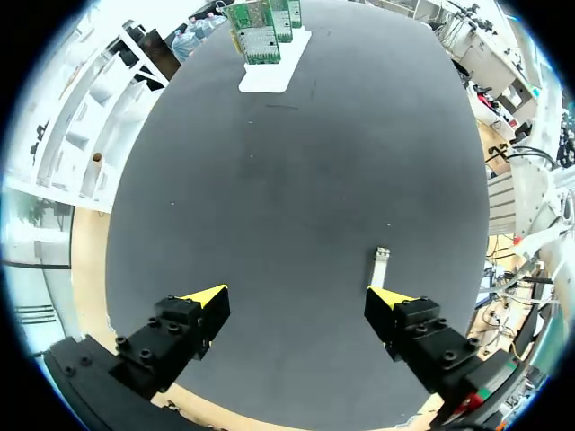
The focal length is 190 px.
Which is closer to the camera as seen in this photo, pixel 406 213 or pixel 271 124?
pixel 406 213

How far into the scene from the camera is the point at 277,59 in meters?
0.204

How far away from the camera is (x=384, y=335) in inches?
3.16

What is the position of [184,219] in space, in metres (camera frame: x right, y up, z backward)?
(-0.151, 0.000, -0.225)

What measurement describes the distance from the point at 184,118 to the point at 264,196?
0.719 ft

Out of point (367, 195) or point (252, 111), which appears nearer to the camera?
point (367, 195)

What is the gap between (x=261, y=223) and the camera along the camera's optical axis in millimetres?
216

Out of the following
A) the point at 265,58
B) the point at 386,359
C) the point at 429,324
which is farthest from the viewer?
the point at 265,58

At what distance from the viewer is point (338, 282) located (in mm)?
199

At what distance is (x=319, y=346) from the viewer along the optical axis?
0.188 m

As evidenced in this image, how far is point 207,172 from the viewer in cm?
23.1

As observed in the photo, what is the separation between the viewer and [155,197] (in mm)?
235

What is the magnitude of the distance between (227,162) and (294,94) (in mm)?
143

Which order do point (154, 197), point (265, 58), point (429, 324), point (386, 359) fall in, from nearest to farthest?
point (429, 324) < point (386, 359) < point (265, 58) < point (154, 197)

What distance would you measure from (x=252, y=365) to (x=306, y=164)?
269 mm

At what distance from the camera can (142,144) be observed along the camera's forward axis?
255 mm

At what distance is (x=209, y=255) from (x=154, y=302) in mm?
141

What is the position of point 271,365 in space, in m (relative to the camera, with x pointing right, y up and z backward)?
(-0.031, -0.186, -0.187)

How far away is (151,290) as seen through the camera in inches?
8.42

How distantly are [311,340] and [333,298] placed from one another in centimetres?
6.0

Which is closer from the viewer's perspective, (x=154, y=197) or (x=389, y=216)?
(x=389, y=216)

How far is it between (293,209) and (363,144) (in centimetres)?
12.5

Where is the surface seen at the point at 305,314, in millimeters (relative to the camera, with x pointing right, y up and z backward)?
(10, -109, -196)
